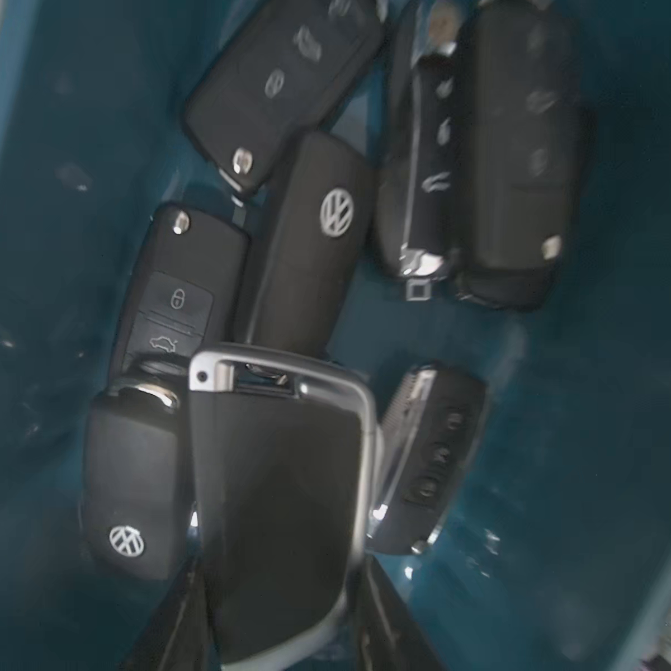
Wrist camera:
Left/right direction to push the car key at (291, 64) to the black VW key at (187, 273): left.
Vertical direction of the car key at (291, 64) from the black VW key at (187, 273) in the frame: up
